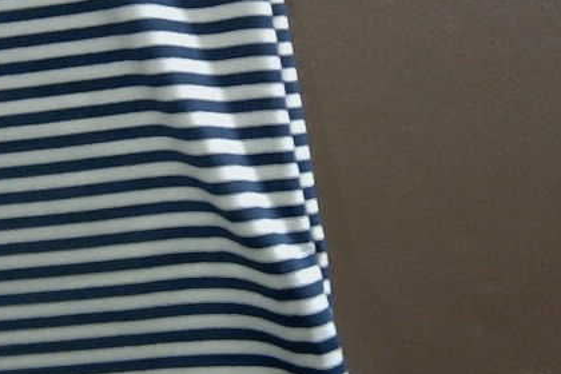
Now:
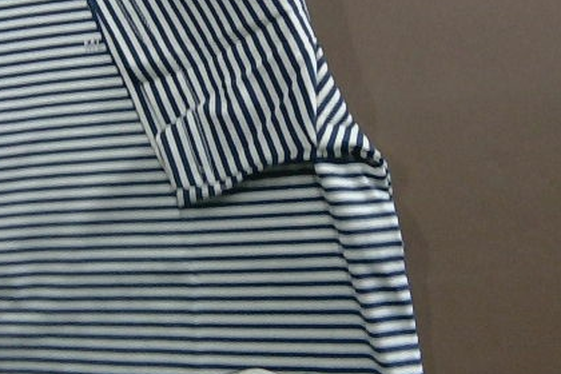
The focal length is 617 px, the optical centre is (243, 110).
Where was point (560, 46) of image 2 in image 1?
out of view
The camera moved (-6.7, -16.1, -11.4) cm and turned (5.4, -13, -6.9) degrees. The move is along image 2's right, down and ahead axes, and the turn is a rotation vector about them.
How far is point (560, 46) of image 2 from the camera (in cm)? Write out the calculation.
Match in image 1: out of view, so can't triangulate
Estimated depth ≈ 27.1 cm
